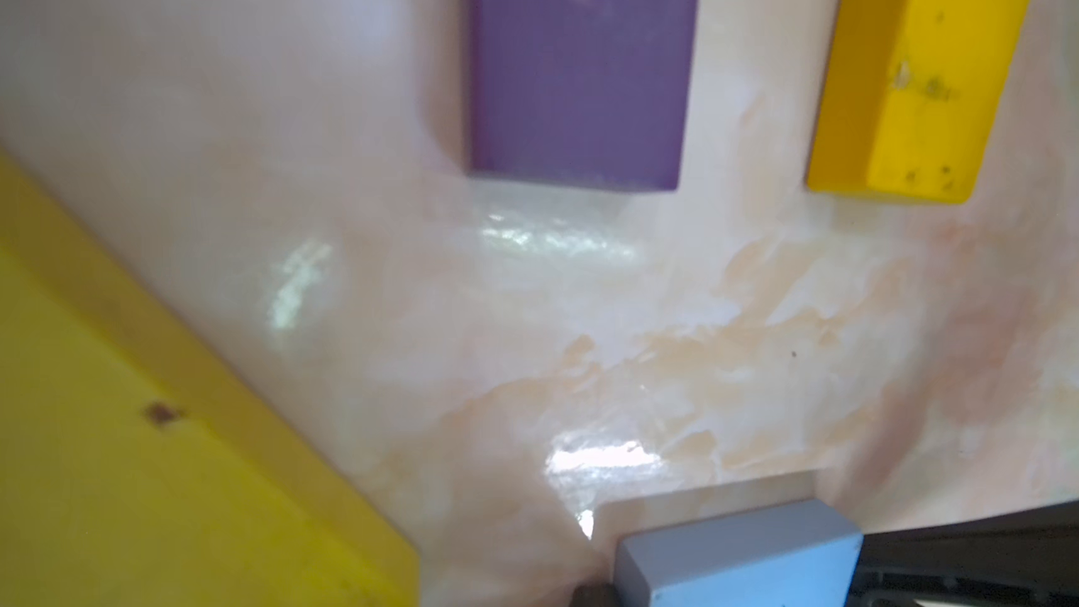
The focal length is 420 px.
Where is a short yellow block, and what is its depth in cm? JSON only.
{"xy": [920, 54], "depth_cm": 6.9}
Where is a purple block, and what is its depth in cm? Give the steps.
Position in the image: (580, 65)
Edges: (472, 93), (687, 93)
Size in pixels = 687 - 472 = 215 px
Real size ≈ 2.8 cm
Depth = focal length * real size / size in pixels = 420 * 2.8 / 215 = 5.5 cm
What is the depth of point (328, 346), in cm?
6.2
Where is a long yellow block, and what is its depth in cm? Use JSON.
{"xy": [195, 552], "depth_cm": 5.2}
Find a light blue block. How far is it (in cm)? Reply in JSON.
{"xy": [731, 586], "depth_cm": 8.6}
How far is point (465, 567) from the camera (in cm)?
8.2
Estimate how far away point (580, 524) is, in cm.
8.9
